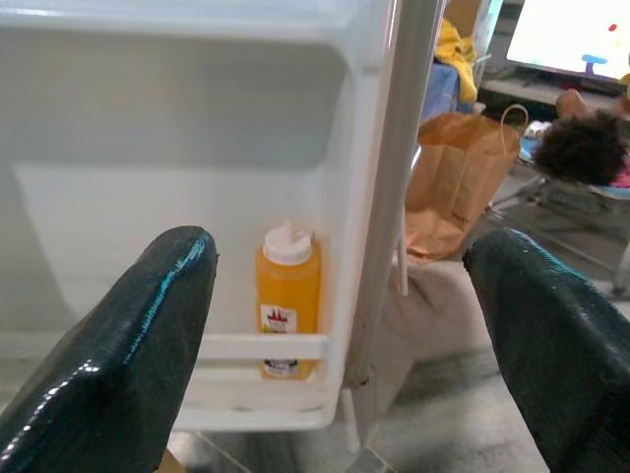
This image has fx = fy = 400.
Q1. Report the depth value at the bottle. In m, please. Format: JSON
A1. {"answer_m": 0.333}

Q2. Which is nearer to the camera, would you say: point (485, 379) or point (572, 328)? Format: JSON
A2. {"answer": "point (572, 328)"}

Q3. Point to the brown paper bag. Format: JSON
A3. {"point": [463, 188]}

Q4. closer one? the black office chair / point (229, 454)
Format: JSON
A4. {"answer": null}

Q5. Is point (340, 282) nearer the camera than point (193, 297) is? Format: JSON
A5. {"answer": false}

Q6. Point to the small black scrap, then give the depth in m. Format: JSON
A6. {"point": null, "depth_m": null}

